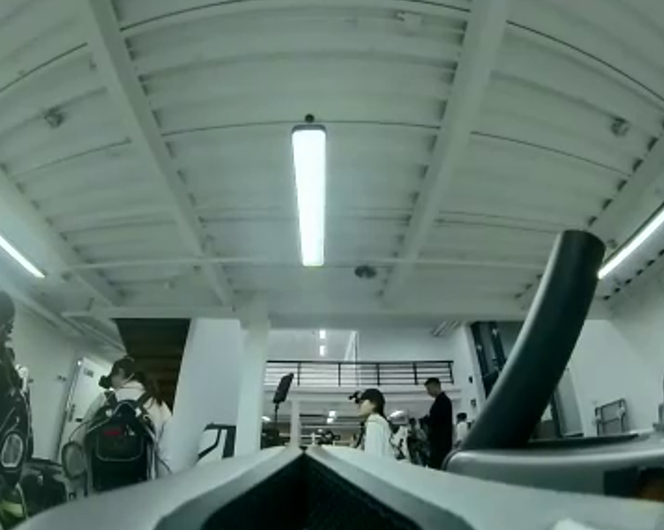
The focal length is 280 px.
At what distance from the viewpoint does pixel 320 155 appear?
150.8cm

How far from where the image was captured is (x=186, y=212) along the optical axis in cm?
201.0

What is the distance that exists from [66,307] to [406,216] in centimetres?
440.6

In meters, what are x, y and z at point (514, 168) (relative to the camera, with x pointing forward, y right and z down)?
(1.909, 1.347, -0.741)

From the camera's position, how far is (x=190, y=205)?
6.759 ft

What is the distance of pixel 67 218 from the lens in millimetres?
2017

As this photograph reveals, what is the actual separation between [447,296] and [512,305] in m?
0.95

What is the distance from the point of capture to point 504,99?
150.7 cm

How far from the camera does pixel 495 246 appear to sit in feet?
8.59

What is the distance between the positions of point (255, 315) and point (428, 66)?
2788mm

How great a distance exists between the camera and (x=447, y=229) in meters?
2.44

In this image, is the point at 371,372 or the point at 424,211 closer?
the point at 424,211

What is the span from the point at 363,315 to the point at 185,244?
2.10m

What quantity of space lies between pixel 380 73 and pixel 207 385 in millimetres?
3474

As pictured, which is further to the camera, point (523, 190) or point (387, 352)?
point (387, 352)

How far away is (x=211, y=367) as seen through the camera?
315.7cm

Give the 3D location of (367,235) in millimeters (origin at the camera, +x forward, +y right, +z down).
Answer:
(2492, 312, -264)

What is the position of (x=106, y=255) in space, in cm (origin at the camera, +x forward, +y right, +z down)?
(249.6, -240.9, -17.3)

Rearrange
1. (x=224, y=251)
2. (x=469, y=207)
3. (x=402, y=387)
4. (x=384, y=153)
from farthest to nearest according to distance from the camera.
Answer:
(x=402, y=387)
(x=224, y=251)
(x=469, y=207)
(x=384, y=153)

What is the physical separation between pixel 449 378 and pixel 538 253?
4.16 m

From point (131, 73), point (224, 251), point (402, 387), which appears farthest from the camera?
point (402, 387)

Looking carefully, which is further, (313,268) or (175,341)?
(175,341)

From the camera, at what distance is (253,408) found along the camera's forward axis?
2.46 metres
